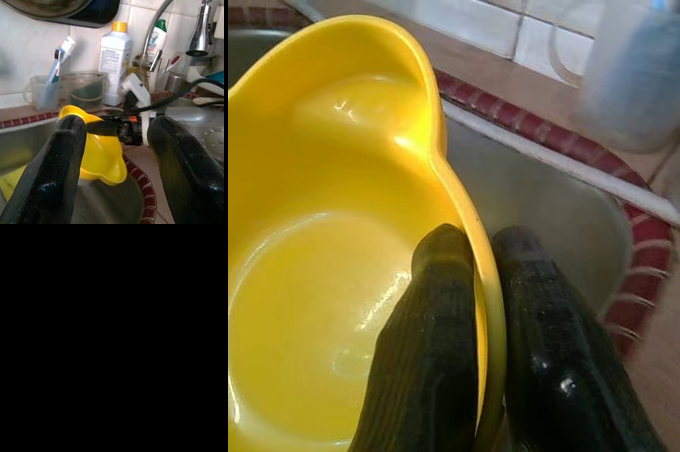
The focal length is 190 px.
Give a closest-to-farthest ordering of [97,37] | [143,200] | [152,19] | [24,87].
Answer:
[143,200], [24,87], [97,37], [152,19]

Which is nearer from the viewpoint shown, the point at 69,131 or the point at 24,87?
the point at 69,131

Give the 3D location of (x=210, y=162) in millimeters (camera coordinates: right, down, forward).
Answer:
(34, 17, 65)

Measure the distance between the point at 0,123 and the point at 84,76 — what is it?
0.791ft

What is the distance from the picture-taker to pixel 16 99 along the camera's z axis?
1.568 feet

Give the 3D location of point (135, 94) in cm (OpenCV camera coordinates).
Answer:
(3.5, -2.7, 28.4)

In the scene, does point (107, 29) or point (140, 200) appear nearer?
point (140, 200)

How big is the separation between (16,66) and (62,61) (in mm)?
121

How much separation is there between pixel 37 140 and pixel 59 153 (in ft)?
1.415

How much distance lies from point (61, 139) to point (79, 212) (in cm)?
41.3

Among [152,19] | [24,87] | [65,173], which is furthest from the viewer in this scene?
[152,19]

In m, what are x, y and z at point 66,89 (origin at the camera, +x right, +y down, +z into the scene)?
(-0.111, -0.056, 0.457)

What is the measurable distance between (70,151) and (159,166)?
47 millimetres

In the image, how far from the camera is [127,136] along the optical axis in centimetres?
30.6

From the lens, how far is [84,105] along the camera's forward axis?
476mm

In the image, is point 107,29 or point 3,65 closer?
point 3,65

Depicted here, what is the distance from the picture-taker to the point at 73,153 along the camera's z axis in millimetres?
70

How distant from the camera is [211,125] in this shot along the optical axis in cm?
26.6

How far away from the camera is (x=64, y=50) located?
0.424 m

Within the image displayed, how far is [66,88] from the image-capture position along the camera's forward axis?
459mm

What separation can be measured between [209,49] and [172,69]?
0.299 meters

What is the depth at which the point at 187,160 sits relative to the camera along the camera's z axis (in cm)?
6.7

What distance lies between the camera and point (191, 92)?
80.1 cm
